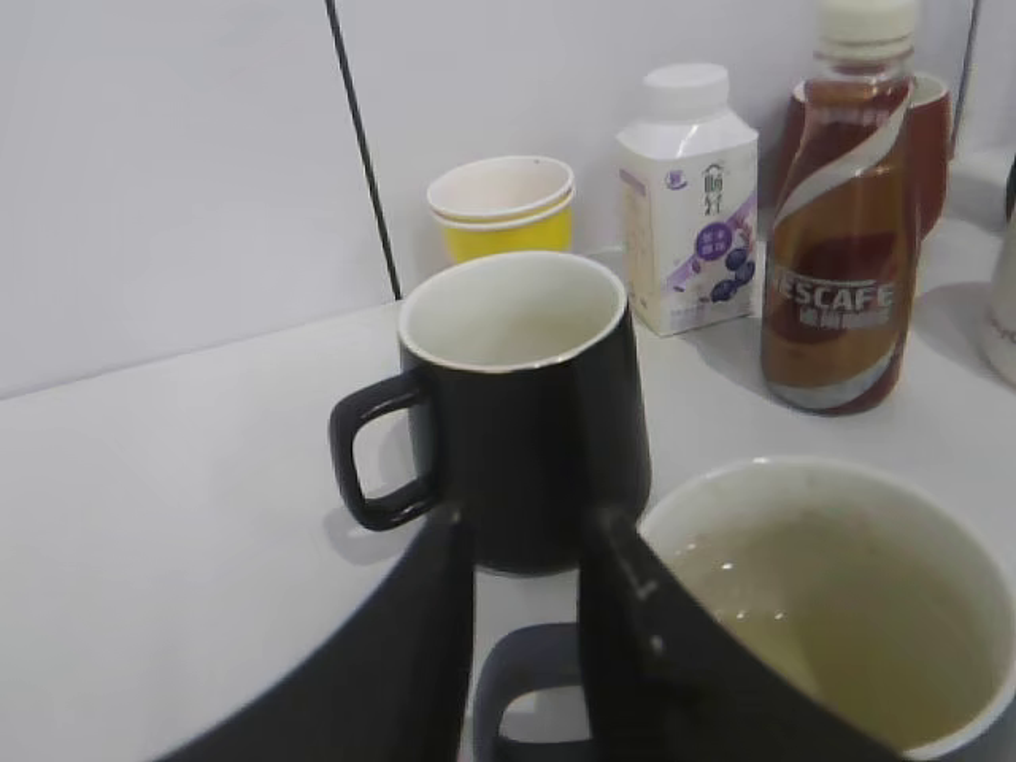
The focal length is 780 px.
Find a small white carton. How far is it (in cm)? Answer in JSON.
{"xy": [688, 199], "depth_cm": 36.7}
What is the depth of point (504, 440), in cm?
24.8
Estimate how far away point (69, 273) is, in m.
0.403
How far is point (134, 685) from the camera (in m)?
0.257
